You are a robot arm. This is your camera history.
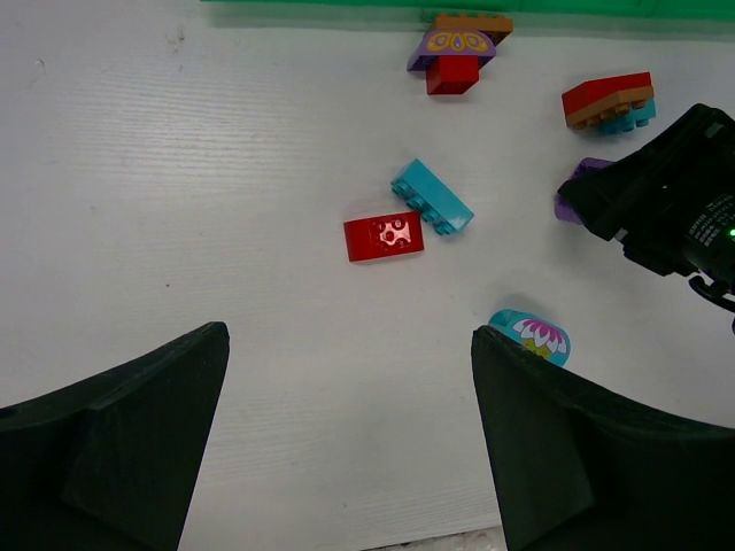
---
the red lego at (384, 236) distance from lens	34.4 centimeters
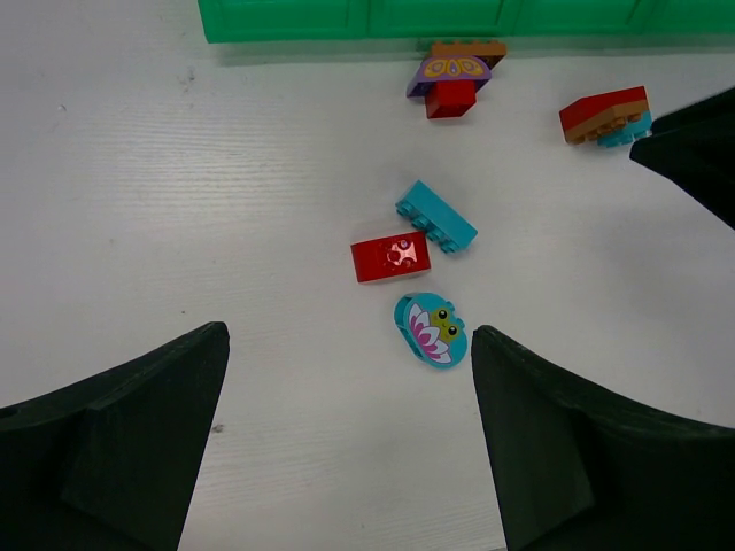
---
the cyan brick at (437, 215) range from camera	34.7 centimeters
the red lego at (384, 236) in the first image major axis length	5.9 centimeters
